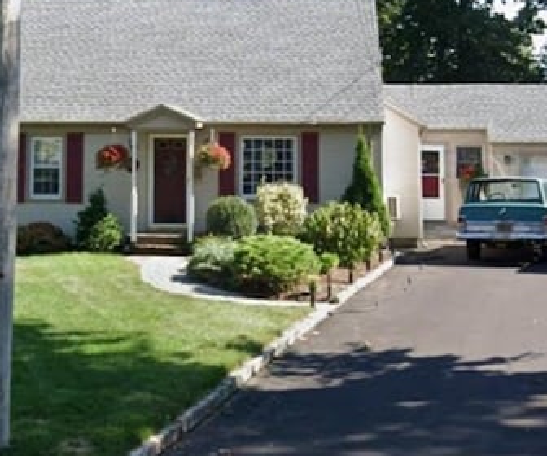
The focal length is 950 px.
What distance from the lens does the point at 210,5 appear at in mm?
25329

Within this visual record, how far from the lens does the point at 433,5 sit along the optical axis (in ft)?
131

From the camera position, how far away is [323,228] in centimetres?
1857

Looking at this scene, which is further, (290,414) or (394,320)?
(394,320)

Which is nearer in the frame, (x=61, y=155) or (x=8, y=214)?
(x=8, y=214)

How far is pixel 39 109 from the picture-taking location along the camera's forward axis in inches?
868

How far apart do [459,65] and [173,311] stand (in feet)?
95.1

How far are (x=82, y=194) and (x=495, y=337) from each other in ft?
41.1

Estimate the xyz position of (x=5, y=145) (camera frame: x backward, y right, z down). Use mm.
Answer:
(-6846, -1922, -592)

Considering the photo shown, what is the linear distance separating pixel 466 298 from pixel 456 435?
749 centimetres

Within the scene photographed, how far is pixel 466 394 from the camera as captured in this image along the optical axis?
8.96m

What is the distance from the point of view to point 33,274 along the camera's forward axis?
1637 cm

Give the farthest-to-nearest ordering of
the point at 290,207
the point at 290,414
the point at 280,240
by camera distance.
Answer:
the point at 290,207, the point at 280,240, the point at 290,414

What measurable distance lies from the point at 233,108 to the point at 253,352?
1217cm

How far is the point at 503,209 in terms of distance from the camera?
64.4 feet

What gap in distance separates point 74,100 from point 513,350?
14259 mm

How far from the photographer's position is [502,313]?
13549 mm

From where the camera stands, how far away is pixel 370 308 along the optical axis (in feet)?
46.5

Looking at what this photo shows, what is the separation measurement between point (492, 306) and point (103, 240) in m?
9.26

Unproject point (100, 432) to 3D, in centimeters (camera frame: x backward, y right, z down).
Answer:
(-733, -130, 153)

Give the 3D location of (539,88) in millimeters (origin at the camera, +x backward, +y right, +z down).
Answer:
(-28729, 8112, -4238)

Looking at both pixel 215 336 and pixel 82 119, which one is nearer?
pixel 215 336

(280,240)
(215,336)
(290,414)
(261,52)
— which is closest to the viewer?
(290,414)
